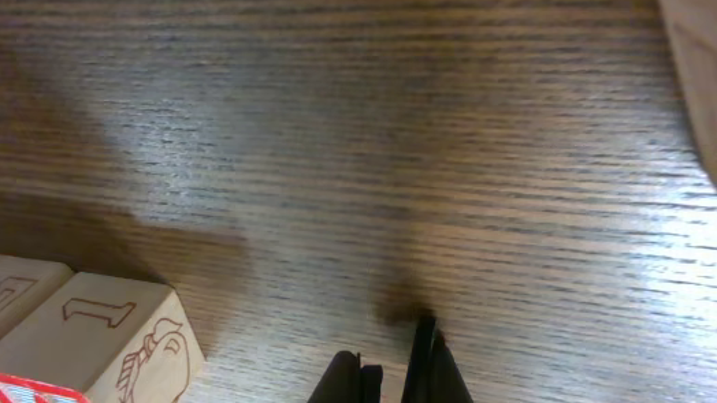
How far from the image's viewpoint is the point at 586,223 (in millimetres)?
71

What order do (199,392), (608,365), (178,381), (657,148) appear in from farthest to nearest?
(199,392), (178,381), (608,365), (657,148)

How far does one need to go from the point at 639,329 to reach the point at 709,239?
0.86 inches

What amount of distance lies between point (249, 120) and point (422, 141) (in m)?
0.030

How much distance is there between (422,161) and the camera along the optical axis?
0.073 m

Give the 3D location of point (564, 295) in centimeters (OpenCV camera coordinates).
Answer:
(3.7, 1.7, 8.0)

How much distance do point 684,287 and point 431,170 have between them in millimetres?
46

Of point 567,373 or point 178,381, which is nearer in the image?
point 567,373

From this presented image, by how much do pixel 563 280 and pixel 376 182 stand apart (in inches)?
1.47

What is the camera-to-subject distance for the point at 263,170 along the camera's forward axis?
0.270 ft

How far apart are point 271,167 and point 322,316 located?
38 mm

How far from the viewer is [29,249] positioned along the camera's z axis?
0.117 metres

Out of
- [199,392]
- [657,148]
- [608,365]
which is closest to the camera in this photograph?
[657,148]

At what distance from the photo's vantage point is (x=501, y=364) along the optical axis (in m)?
0.094

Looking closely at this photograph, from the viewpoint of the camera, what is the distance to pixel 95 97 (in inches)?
3.28

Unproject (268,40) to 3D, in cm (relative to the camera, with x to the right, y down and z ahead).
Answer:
(-1.4, -2.5, 6.8)

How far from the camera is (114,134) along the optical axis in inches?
3.44

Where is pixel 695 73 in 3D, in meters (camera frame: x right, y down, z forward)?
(0.039, -0.015, 0.051)

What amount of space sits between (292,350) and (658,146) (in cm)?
8.9

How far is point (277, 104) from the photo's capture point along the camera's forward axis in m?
0.074

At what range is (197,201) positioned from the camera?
9.1 centimetres

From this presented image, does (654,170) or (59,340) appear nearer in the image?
(654,170)

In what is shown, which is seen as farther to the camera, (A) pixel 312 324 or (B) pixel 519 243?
(A) pixel 312 324
